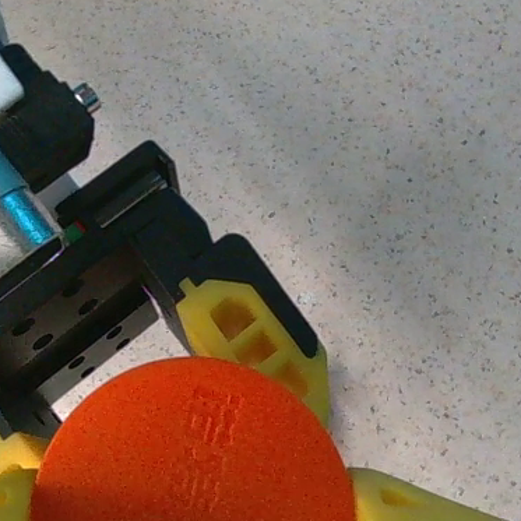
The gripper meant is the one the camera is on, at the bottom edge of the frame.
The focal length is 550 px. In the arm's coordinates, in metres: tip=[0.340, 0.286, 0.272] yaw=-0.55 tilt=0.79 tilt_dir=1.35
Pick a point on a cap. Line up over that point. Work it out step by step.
Cap: at (193, 504)
Going straight down, the gripper lands at: (195, 503)
Gap right in the image ≈ 0.005 m
Gap up in the image ≈ 0.001 m
Image right, in the arm's axes = (cos(yaw), sin(yaw)) = (cos(-0.55), sin(-0.55)) = (0.853, -0.523)
Image up, in the arm's axes = (-sin(yaw), cos(yaw)) = (0.523, 0.853)
Move = gap right · image right + gap up · image up = 0.005 · (0.853, -0.523) + 0.001 · (0.523, 0.853) = (0.005, -0.002) m
Target = tip + move = (0.340, 0.286) + (0.005, -0.002) = (0.345, 0.284) m
Length of the move = √(0.005² + (-0.002)²) = 0.005 m
Lined up to begin with (within 0.02 m)? 0.005 < 0.02, so yes
